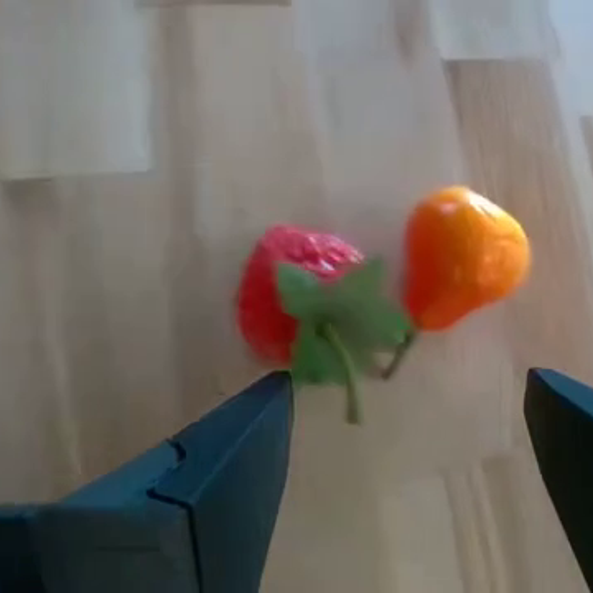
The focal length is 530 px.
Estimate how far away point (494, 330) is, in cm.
15.0
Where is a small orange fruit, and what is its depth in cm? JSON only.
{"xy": [468, 256], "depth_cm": 12.4}
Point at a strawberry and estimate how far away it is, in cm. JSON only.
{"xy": [318, 320], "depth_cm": 10.9}
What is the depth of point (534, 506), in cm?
14.1
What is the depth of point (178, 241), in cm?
13.4
